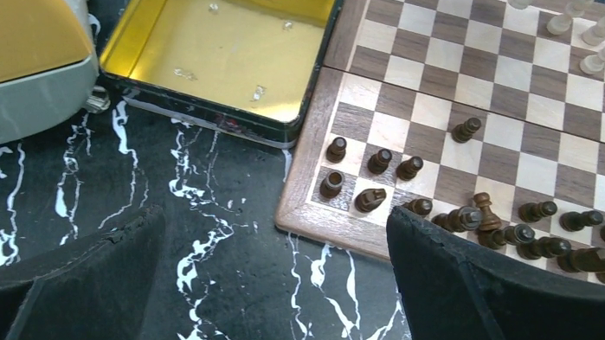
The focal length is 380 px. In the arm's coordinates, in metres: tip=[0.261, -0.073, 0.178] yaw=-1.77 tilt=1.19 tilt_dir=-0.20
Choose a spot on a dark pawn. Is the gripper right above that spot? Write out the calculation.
Dark pawn: at (574, 221)
Spot straight below the gripper: (276, 251)
Offset right in the picture ≈ 0.222 m
Offset up in the picture ≈ 0.020 m
Picture right, in the arm's axes = (cos(yaw), sin(yaw)) = (cos(-1.77), sin(-1.77)) = (-0.198, -0.980)
Picture up, in the arm's axes = (-sin(yaw), cos(yaw)) = (0.980, -0.198)
Move = offset right * picture right + offset up * picture up = 0.222 * (-0.198, -0.980) + 0.020 * (0.980, -0.198) = (-0.024, -0.222) m
Goal = tip + move = (0.261, -0.073) + (-0.024, -0.222) = (0.237, -0.295) m
Length of the move = sqrt((-0.024)^2 + (-0.222)^2) = 0.223 m
Lined up (within 0.02 m)? 0.223 >= 0.02, so no
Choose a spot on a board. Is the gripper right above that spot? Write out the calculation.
Board: at (441, 57)
Spot straight below the gripper: (276, 251)
Offset right in the picture ≈ 0.145 m
Offset up in the picture ≈ 0.166 m
Picture right, in the arm's axes = (cos(yaw), sin(yaw)) = (cos(-1.77), sin(-1.77)) = (-0.198, -0.980)
Picture up, in the arm's axes = (-sin(yaw), cos(yaw)) = (0.980, -0.198)
Move = offset right * picture right + offset up * picture up = 0.145 * (-0.198, -0.980) + 0.166 * (0.980, -0.198) = (0.134, -0.175) m
Goal = tip + move = (0.261, -0.073) + (0.134, -0.175) = (0.395, -0.248) m
Length of the move = sqrt(0.134^2 + (-0.175)^2) = 0.220 m
Lined up (within 0.02 m)? 0.220 >= 0.02, so no
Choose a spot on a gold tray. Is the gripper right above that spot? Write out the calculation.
Gold tray: at (217, 39)
Spot straight below the gripper: (276, 251)
Offset right in the picture ≈ -0.059 m
Offset up in the picture ≈ 0.200 m
Picture right, in the arm's axes = (cos(yaw), sin(yaw)) = (cos(-1.77), sin(-1.77)) = (-0.198, -0.980)
Picture up, in the arm's axes = (-sin(yaw), cos(yaw)) = (0.980, -0.198)
Move = offset right * picture right + offset up * picture up = -0.059 * (-0.198, -0.980) + 0.200 * (0.980, -0.198) = (0.208, 0.018) m
Goal = tip + move = (0.261, -0.073) + (0.208, 0.018) = (0.469, -0.055) m
Length of the move = sqrt(0.208^2 + 0.018^2) = 0.209 m
Lined up (within 0.02 m)? 0.209 >= 0.02, so no
